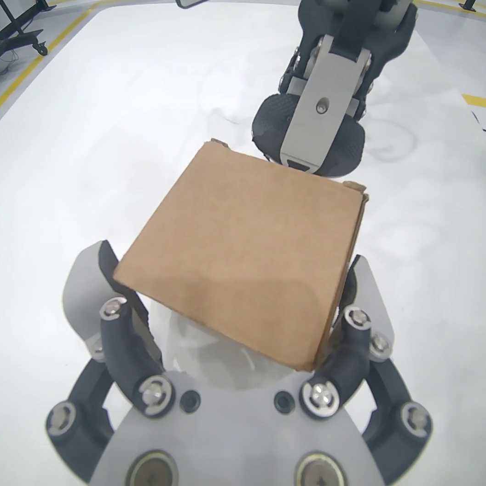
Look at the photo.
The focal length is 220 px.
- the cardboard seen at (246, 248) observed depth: 8.7 cm
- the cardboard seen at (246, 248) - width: 8.3 cm
